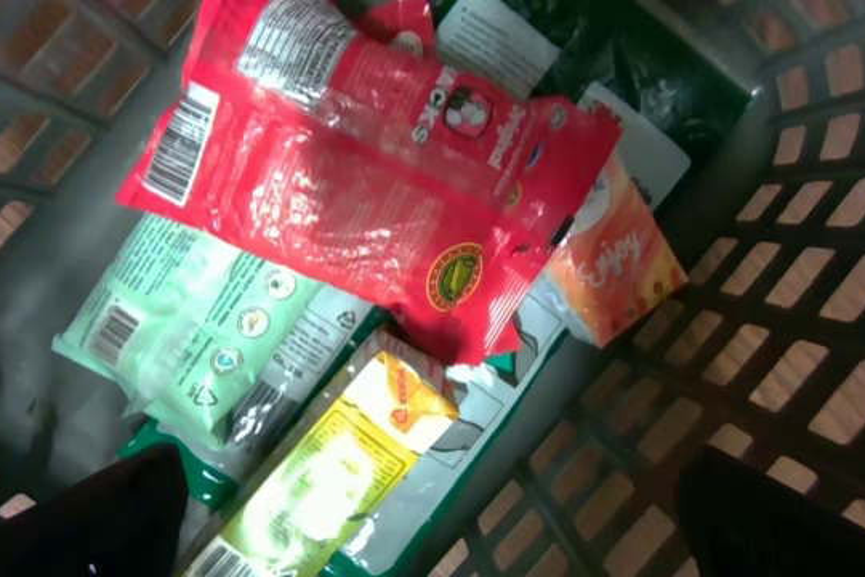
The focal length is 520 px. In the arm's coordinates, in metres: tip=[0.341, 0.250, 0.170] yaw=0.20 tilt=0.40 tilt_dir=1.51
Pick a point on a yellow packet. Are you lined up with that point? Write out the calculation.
Yellow packet: at (337, 472)
Spot straight below the gripper: (397, 368)
Error right in the picture: about -0.021 m
Error up in the picture: about -0.038 m
Picture right, in the arm's axes = (cos(yaw), sin(yaw)) = (cos(0.20), sin(0.20)) = (0.980, 0.199)
Picture up, in the arm's axes = (-sin(yaw), cos(yaw)) = (-0.199, 0.980)
Move = error right * picture right + error up * picture up = -0.021 * (0.980, 0.199) + (-0.038) * (-0.199, 0.980) = (-0.013, -0.041) m
New position = tip + move = (0.341, 0.250) + (-0.013, -0.041) = (0.328, 0.209) m
Length of the move = sqrt((-0.013)^2 + (-0.041)^2) = 0.043 m
Lined up (within 0.02 m)? 0.043 >= 0.02, so no
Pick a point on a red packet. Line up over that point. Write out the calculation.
Red packet: at (375, 177)
Spot straight below the gripper: (397, 368)
Error right in the picture: about -0.008 m
Error up in the picture: about 0.067 m
Picture right, in the arm's axes = (cos(yaw), sin(yaw)) = (cos(0.20), sin(0.20)) = (0.980, 0.199)
Picture up, in the arm's axes = (-sin(yaw), cos(yaw)) = (-0.199, 0.980)
Move = error right * picture right + error up * picture up = -0.008 * (0.980, 0.199) + 0.067 * (-0.199, 0.980) = (-0.021, 0.064) m
New position = tip + move = (0.341, 0.250) + (-0.021, 0.064) = (0.320, 0.314) m
Length of the move = sqrt((-0.021)^2 + 0.064^2) = 0.067 m
Lined up before the move (within 0.02 m)? 0.067 >= 0.02, so no
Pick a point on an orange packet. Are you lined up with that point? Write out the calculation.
Orange packet: at (614, 263)
Spot straight below the gripper: (397, 368)
Error right in the picture: about 0.090 m
Error up in the picture: about 0.037 m
Picture right, in the arm's axes = (cos(yaw), sin(yaw)) = (cos(0.20), sin(0.20)) = (0.980, 0.199)
Picture up, in the arm's axes = (-sin(yaw), cos(yaw)) = (-0.199, 0.980)
Move = error right * picture right + error up * picture up = 0.090 * (0.980, 0.199) + 0.037 * (-0.199, 0.980) = (0.081, 0.054) m
New position = tip + move = (0.341, 0.250) + (0.081, 0.054) = (0.422, 0.304) m
Length of the move = sqrt(0.081^2 + 0.054^2) = 0.097 m
Lined up (within 0.02 m)? 0.097 >= 0.02, so no
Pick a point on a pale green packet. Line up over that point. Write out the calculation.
Pale green packet: at (193, 327)
Spot straight below the gripper: (397, 368)
Error right in the picture: about -0.082 m
Error up in the picture: about 0.008 m
Picture right, in the arm's axes = (cos(yaw), sin(yaw)) = (cos(0.20), sin(0.20)) = (0.980, 0.199)
Picture up, in the arm's axes = (-sin(yaw), cos(yaw)) = (-0.199, 0.980)
Move = error right * picture right + error up * picture up = -0.082 * (0.980, 0.199) + 0.008 * (-0.199, 0.980) = (-0.082, -0.008) m
New position = tip + move = (0.341, 0.250) + (-0.082, -0.008) = (0.259, 0.242) m
Length of the move = sqrt((-0.082)^2 + (-0.008)^2) = 0.082 m
Lined up before the move (within 0.02 m)? 0.082 >= 0.02, so no
